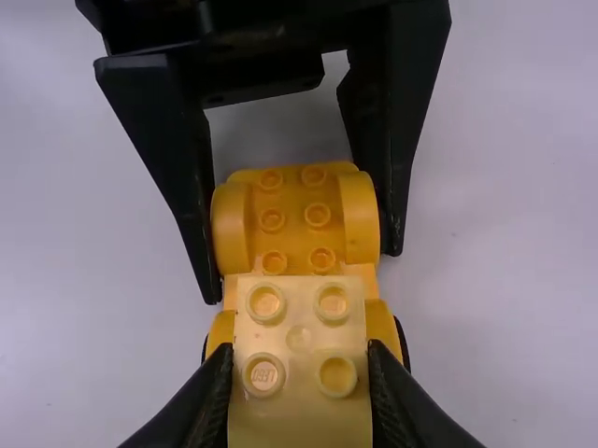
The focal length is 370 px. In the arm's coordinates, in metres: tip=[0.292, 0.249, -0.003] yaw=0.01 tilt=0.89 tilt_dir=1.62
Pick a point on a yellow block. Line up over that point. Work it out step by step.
Yellow block: at (299, 350)
Spot straight below the gripper: (302, 362)
Error right in the picture ~ 0.000 m
Error up in the picture ~ 0.002 m
Picture right, in the arm's axes = (cos(yaw), sin(yaw)) = (cos(0.01), sin(0.01)) = (1.000, 0.010)
Picture up, in the arm's axes = (-sin(yaw), cos(yaw)) = (-0.010, 1.000)
Move = error right * picture right + error up * picture up = 0.000 * (1.000, 0.010) + 0.002 * (-0.010, 1.000) = (0.000, 0.002) m
Goal = tip + move = (0.292, 0.249) + (0.000, 0.002) = (0.292, 0.251) m
Distance to move = sqrt(0.000**2 + 0.002**2) = 0.002 m
Lined up already (within 0.02 m)? 0.002 < 0.02, so yes
